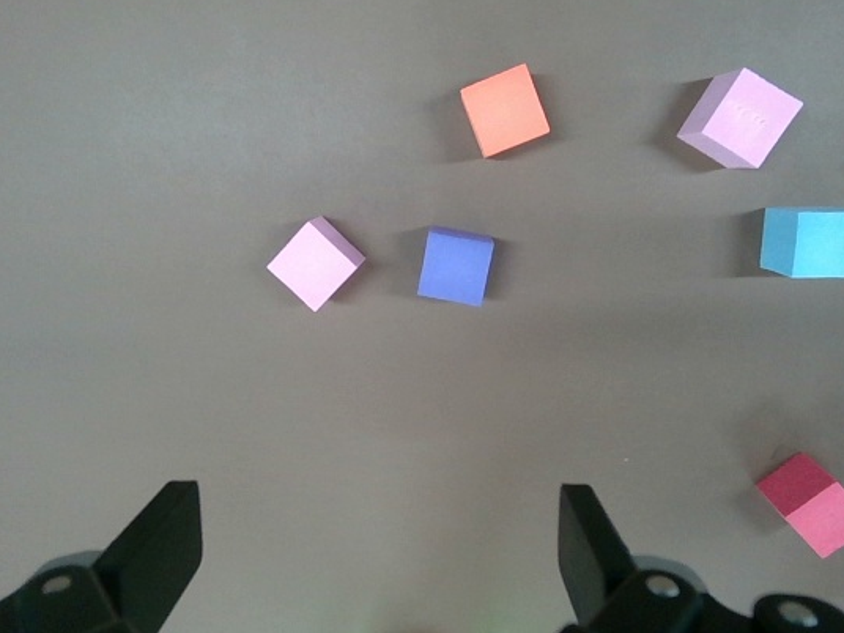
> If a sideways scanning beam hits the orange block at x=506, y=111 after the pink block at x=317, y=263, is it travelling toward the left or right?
right
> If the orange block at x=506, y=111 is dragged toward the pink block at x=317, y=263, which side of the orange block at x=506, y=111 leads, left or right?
left
